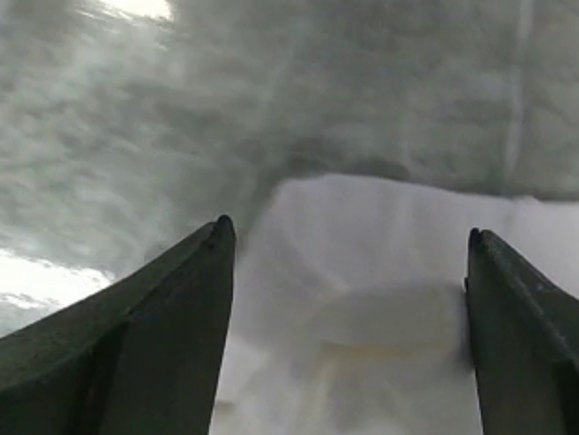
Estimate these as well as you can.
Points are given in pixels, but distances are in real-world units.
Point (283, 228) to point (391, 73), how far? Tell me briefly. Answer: Somewhere around 4.7 cm.
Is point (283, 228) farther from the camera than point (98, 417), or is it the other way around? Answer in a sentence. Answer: Point (283, 228) is further away.
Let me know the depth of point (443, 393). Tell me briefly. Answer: 19.1 cm or so.
